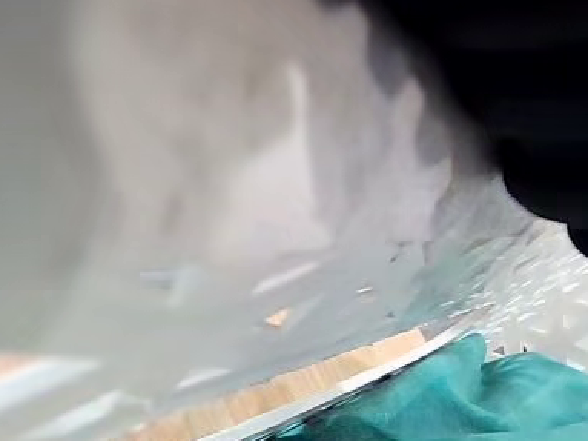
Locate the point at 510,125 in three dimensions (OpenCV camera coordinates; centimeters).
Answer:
(2.8, -1.2, 6.0)

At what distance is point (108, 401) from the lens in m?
0.064

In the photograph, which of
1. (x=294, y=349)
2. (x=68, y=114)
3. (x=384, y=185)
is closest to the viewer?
(x=68, y=114)

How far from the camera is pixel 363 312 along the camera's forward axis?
0.094 metres

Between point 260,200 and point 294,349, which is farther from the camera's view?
point 294,349

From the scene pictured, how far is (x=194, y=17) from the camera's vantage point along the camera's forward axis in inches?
1.51

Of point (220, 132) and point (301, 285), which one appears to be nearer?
point (220, 132)

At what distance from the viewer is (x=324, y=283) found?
0.233 ft

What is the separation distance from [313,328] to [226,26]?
59 millimetres

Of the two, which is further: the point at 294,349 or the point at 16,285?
the point at 294,349

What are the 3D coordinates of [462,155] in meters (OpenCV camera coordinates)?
(0.026, -0.010, 0.070)

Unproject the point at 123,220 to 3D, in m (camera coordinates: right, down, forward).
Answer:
(-0.016, 0.000, 0.046)

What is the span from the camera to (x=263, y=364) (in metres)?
0.086

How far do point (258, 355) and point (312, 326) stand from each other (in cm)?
1.1

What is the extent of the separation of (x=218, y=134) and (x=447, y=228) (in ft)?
0.165

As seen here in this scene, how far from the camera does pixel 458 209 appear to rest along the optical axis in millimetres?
79

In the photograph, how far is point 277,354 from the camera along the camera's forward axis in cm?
8.6

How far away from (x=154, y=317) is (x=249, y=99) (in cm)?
2.8

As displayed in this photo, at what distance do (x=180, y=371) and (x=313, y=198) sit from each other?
3.4cm

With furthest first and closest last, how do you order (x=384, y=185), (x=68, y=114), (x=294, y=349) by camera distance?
1. (x=294, y=349)
2. (x=384, y=185)
3. (x=68, y=114)

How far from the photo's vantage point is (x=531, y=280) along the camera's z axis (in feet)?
0.472

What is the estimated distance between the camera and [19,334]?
0.051 meters

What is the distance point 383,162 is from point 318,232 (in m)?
0.012
